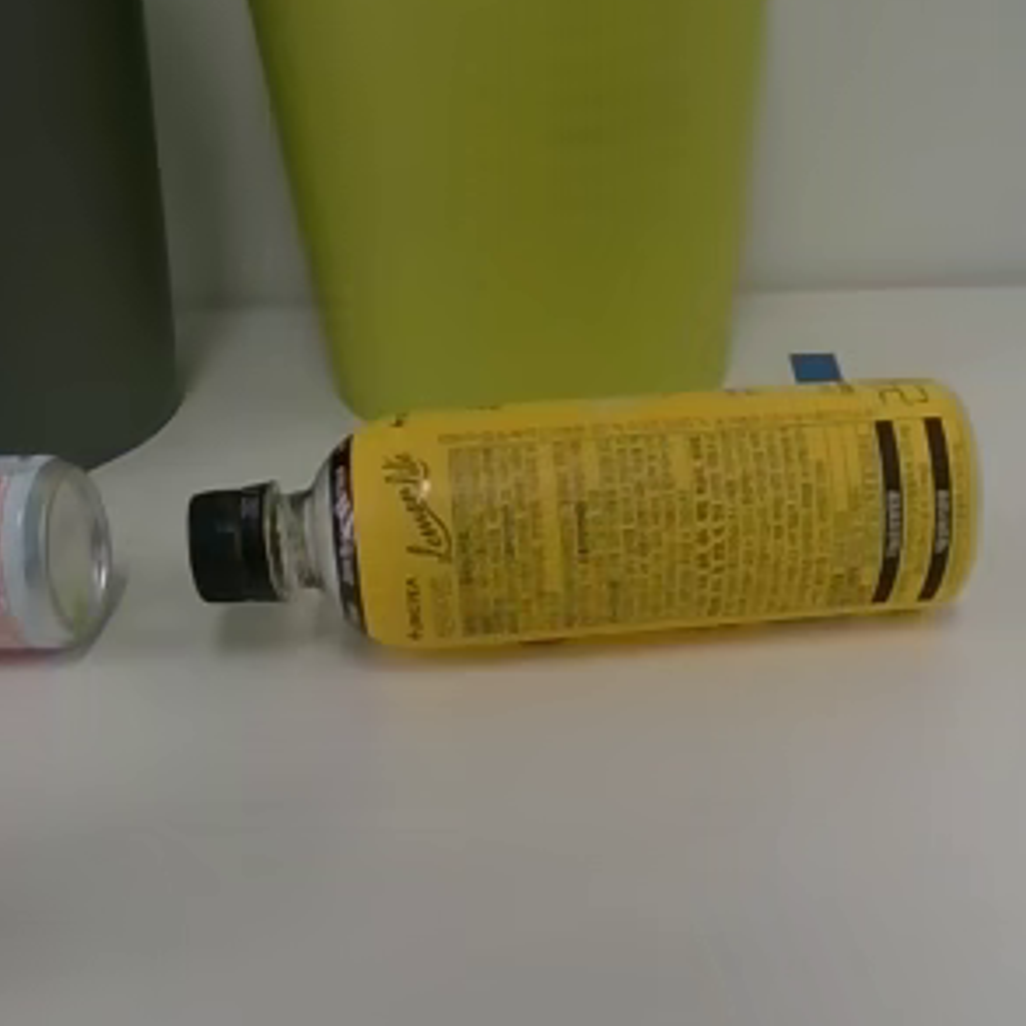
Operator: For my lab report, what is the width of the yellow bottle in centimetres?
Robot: 6.3cm.
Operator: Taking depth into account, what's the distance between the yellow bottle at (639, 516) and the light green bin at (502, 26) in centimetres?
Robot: 17.1cm.
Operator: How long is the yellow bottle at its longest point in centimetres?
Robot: 20.3cm.
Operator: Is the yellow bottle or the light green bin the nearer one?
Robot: The yellow bottle.
